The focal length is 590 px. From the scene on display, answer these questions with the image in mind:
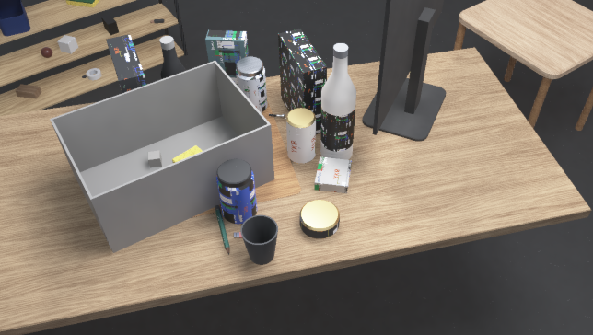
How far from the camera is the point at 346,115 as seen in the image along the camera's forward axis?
1290 millimetres

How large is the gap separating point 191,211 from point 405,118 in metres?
0.580

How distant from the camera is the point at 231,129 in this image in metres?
1.478

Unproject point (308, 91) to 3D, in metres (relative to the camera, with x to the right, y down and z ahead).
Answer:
(0.026, -0.173, 1.355)

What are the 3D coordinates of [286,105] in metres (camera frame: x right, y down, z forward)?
(-0.024, -0.159, 1.525)

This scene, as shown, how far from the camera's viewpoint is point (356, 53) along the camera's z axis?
8.844 ft

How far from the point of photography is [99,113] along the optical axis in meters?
1.314

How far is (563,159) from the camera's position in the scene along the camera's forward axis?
87.29 inches

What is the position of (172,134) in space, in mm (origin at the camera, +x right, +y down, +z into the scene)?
(-301, -79, 1463)

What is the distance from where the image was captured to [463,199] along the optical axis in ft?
4.306

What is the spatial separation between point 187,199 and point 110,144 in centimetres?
26.6

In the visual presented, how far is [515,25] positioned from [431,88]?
67.4 centimetres

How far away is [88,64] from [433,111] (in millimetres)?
1735

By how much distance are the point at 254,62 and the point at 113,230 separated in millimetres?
525

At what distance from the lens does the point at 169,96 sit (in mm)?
1384

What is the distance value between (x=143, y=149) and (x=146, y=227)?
0.264 metres

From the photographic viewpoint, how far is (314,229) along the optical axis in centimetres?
122.3

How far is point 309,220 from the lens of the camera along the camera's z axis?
1.237 meters
